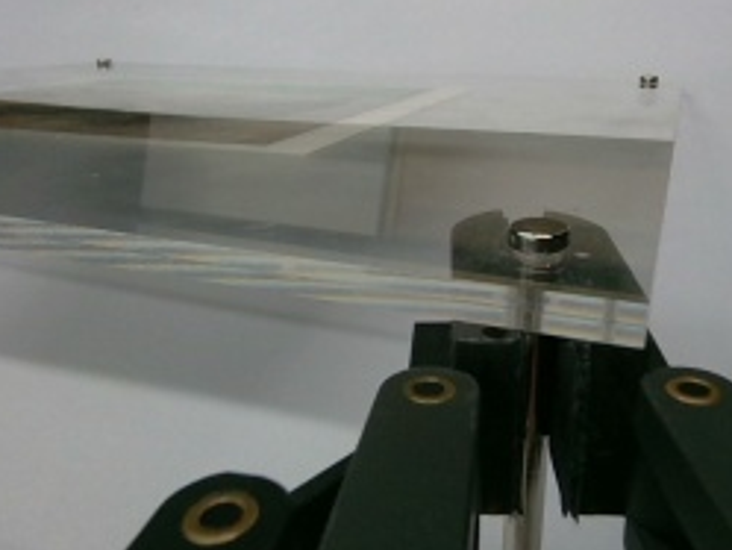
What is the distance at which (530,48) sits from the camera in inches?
12.57

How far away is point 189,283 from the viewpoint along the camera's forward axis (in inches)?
9.50

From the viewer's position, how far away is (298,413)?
188mm

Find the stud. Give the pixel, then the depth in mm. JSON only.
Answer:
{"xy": [539, 239], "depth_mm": 83}

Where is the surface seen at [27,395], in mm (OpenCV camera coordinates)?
(-103, 37, 218)

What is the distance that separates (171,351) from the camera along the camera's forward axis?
21.8 cm

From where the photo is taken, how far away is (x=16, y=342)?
9.39 inches

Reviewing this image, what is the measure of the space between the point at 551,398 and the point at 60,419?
17.1cm

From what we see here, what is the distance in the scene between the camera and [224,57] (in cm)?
38.6

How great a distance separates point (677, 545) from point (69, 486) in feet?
0.558

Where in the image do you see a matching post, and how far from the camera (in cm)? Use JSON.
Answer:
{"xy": [518, 542], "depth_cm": 8.7}

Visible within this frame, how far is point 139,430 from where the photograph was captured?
19.8 cm

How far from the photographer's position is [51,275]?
264mm

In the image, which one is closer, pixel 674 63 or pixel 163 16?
pixel 674 63

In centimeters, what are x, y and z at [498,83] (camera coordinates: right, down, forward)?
(6.4, -9.2, 29.8)

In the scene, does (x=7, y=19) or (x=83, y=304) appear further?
(x=7, y=19)

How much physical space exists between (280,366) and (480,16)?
0.256 meters

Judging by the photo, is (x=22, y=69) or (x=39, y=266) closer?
(x=39, y=266)

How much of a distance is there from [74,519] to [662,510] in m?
0.161
